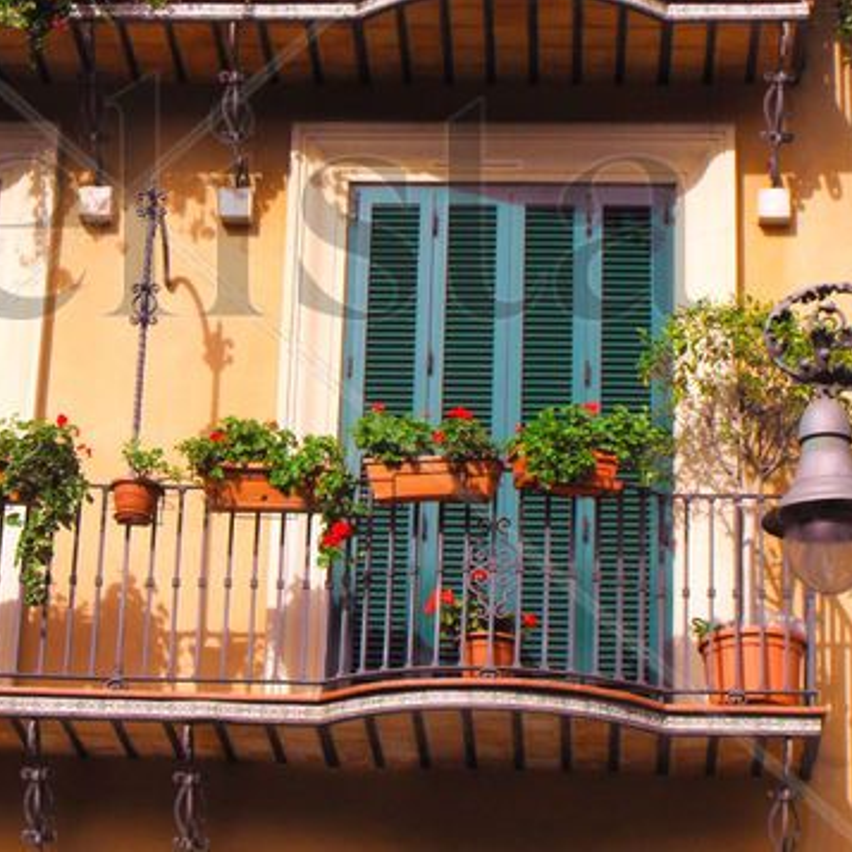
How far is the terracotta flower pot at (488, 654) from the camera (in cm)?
1313.3
